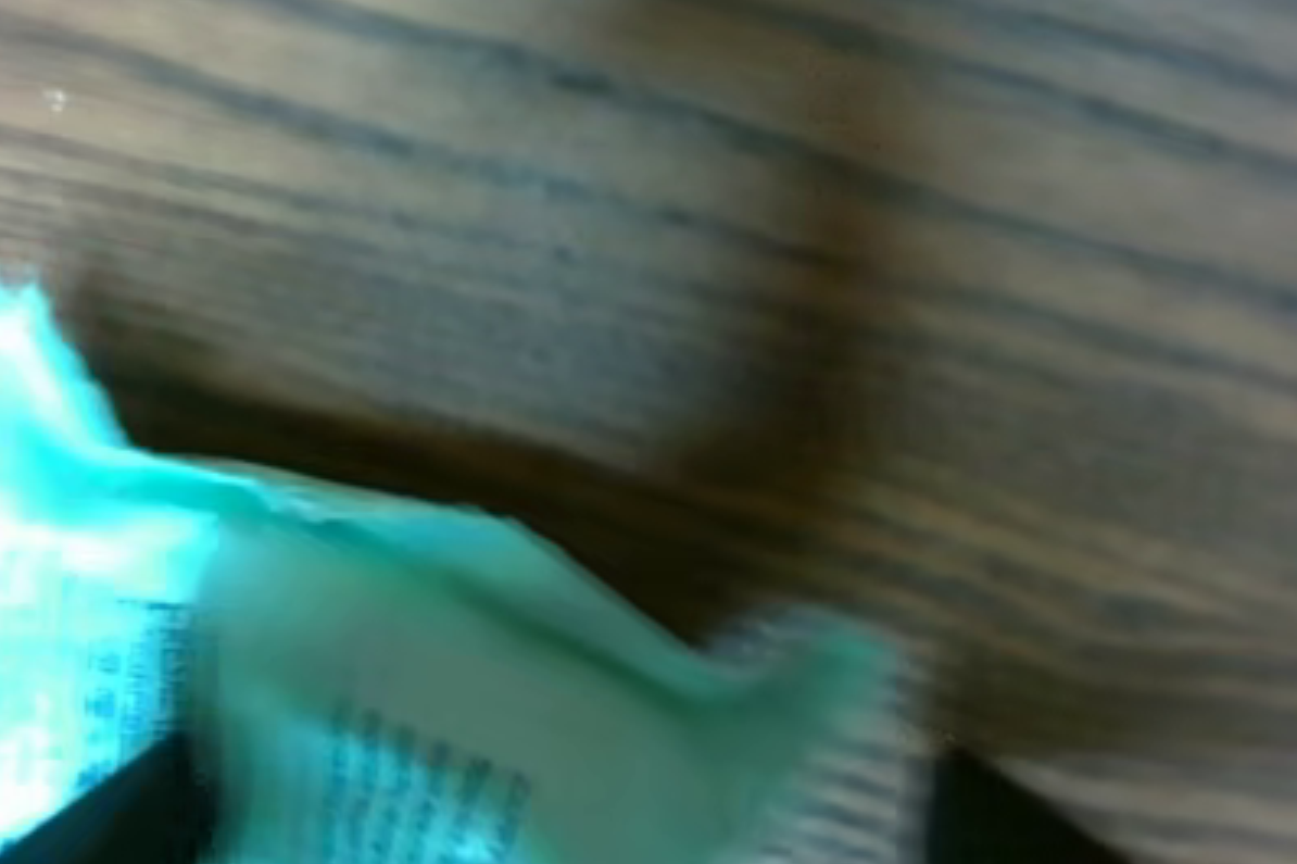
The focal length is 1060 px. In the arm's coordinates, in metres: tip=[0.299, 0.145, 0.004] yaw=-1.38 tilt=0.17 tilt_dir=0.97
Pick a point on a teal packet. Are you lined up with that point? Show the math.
Teal packet: at (493, 761)
Spot straight below the gripper: (572, 791)
Gap right in the image ≈ -0.006 m
Gap up in the image ≈ 0.006 m
Image right, in the arm's axes = (cos(yaw), sin(yaw)) = (cos(-1.38), sin(-1.38)) = (0.190, -0.982)
Image up, in the arm's axes = (-sin(yaw), cos(yaw)) = (0.982, 0.190)
Move = gap right × image right + gap up × image up = -0.006 × (0.190, -0.982) + 0.006 × (0.982, 0.190) = (0.005, 0.007) m
Goal = tip + move = (0.299, 0.145) + (0.005, 0.007) = (0.304, 0.152) m
Length of the move = √(0.005² + 0.007²) = 0.009 m
Lined up (within 0.02 m)? 0.009 < 0.02, so yes
